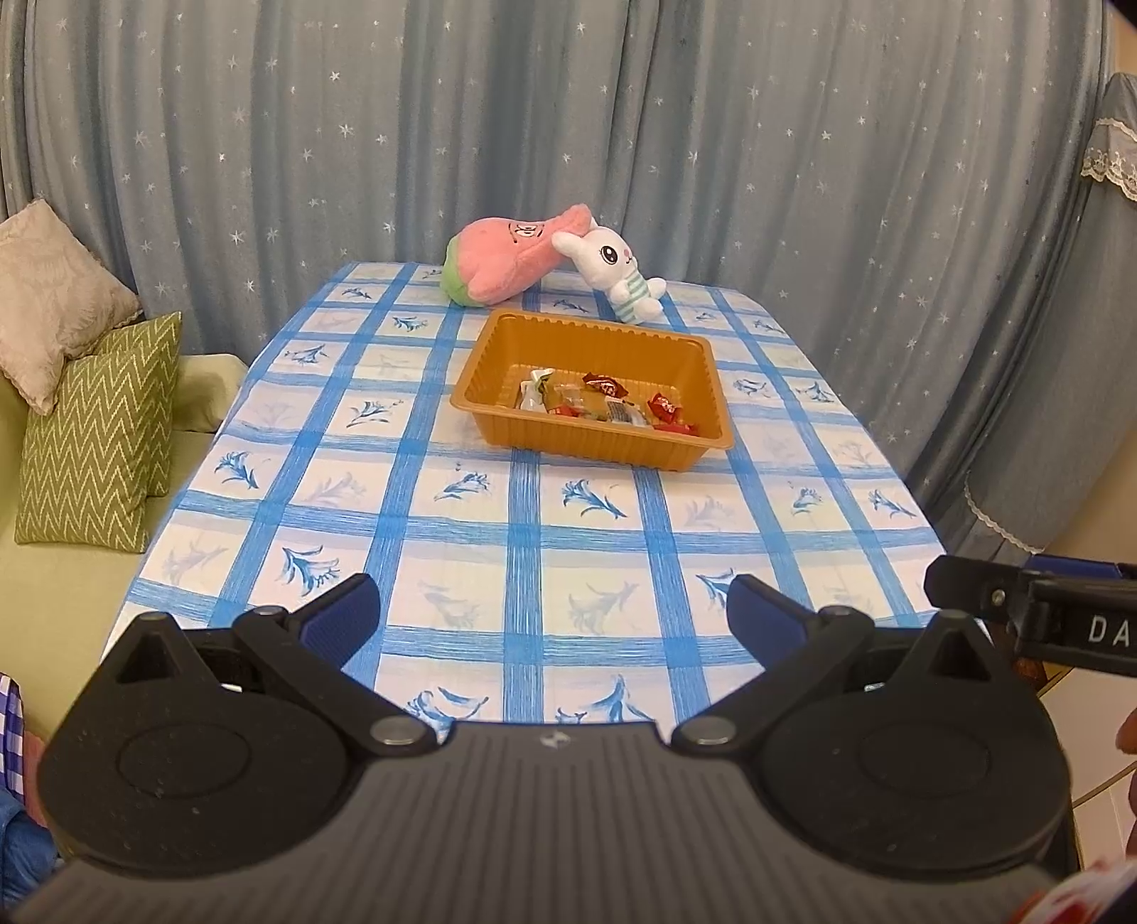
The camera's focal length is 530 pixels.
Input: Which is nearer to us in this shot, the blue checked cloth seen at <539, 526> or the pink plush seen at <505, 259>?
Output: the blue checked cloth
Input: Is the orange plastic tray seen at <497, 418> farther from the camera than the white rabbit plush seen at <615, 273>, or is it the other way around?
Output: the white rabbit plush
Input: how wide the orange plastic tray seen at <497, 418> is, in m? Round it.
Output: 0.28 m
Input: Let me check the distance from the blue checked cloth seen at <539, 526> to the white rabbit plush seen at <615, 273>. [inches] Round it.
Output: 17 in
